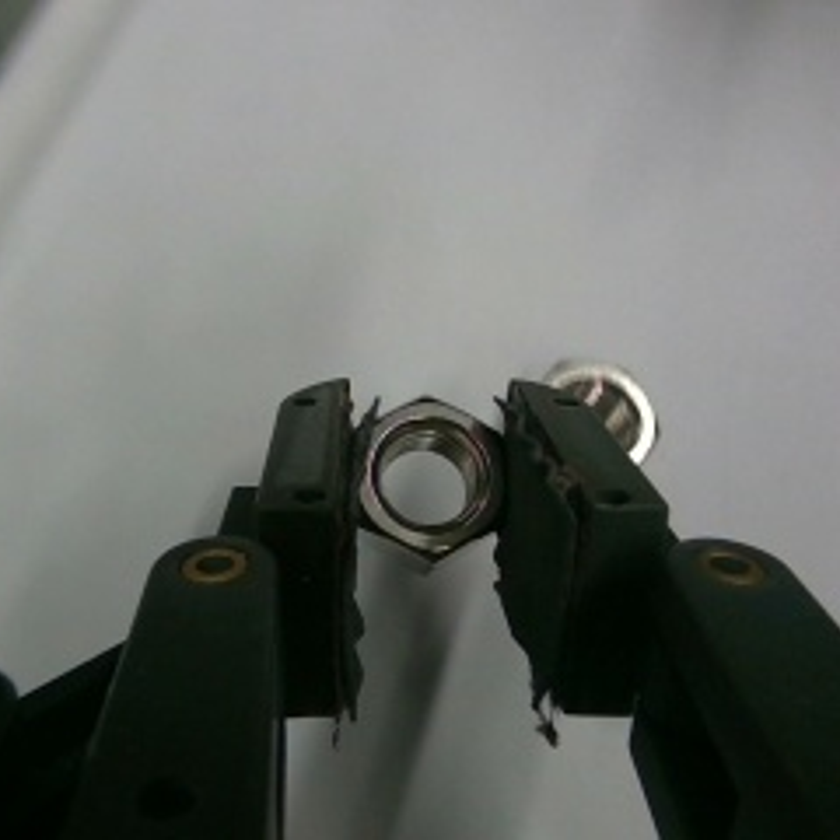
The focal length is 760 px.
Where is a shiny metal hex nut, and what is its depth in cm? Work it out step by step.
Location: (425, 428)
Edge pixels: (368, 447), (494, 510)
Size in the image = √((494 − 368)² + (510 − 447)²) = 141 px
Physical size ≈ 2.0 cm
Distance = focal length × physical size ÷ size in the image = 760 × 2.0 ÷ 141 = 10.8 cm
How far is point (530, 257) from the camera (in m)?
0.148
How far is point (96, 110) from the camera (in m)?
0.159
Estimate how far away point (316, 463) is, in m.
0.085
